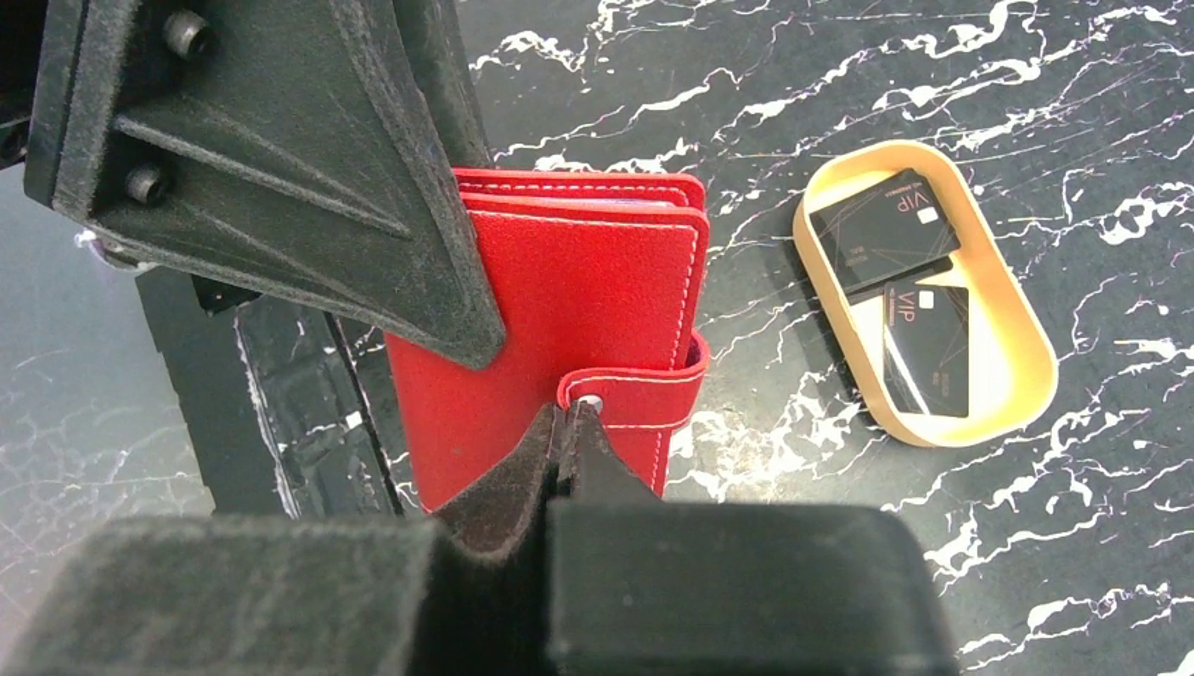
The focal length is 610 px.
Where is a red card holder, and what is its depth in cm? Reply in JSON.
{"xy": [590, 238], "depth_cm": 12.5}
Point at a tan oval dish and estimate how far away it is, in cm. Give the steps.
Pixel: (1013, 359)
Opposite edges: (837, 338), (1001, 256)
Size in pixels = sqrt((1001 - 837)^2 + (338 - 256)^2) = 183 px
Actual size ≈ 10.9 cm
Depth = focal length * actual size / size in pixels = 610 * 10.9 / 183 = 36.3 cm
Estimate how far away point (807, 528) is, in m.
0.033
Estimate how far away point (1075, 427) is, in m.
0.381
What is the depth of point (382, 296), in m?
0.128
